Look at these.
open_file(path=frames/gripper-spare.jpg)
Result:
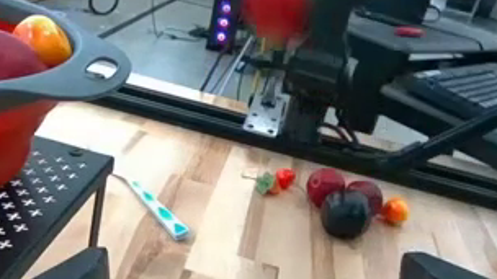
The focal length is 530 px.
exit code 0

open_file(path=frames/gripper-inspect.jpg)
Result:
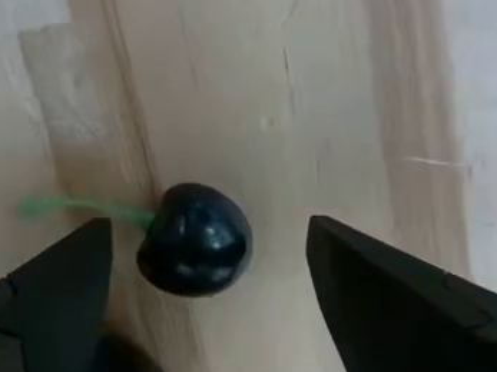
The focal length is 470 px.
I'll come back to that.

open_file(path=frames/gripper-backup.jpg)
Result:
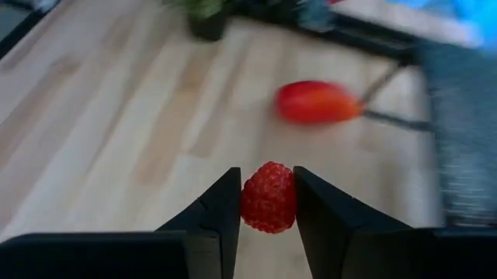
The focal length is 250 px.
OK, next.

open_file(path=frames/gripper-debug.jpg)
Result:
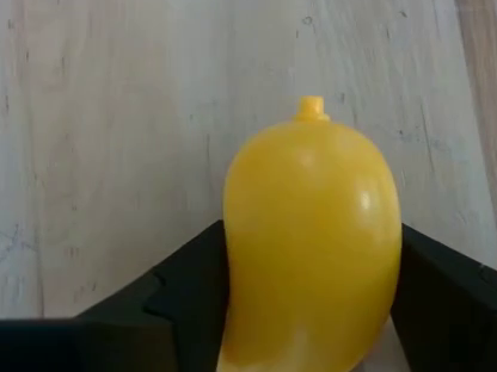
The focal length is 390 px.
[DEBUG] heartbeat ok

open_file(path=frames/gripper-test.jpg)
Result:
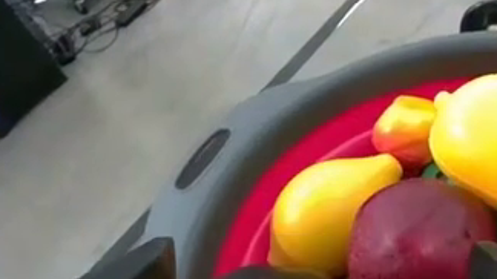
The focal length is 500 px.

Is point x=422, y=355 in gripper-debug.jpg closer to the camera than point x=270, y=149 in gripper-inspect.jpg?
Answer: yes
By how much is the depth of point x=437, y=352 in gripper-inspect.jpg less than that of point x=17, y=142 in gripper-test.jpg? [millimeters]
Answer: 2295 millimetres
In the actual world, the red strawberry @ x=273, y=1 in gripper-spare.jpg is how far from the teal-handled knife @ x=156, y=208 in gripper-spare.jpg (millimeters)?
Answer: 256 millimetres
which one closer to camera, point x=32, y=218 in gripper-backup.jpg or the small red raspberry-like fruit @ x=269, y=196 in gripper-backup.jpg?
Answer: the small red raspberry-like fruit @ x=269, y=196 in gripper-backup.jpg
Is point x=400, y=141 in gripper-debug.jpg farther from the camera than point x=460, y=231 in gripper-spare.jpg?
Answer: no
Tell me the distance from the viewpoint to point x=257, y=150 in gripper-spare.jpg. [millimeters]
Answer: 582 millimetres
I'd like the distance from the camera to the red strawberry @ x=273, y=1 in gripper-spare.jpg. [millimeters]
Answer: 230 millimetres
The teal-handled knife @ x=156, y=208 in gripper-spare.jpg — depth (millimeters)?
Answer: 440 millimetres
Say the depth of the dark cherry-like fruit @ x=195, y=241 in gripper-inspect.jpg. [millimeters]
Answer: 102 millimetres
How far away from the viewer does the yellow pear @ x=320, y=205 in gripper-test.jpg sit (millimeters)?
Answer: 179 millimetres
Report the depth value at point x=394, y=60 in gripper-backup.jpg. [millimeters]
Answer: 449 millimetres
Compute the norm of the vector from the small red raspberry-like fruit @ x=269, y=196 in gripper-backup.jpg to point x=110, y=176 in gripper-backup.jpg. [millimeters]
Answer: 257 millimetres
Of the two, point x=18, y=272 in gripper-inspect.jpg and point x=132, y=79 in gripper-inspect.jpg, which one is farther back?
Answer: point x=132, y=79 in gripper-inspect.jpg
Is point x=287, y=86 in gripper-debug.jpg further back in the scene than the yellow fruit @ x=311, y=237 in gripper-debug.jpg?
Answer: yes
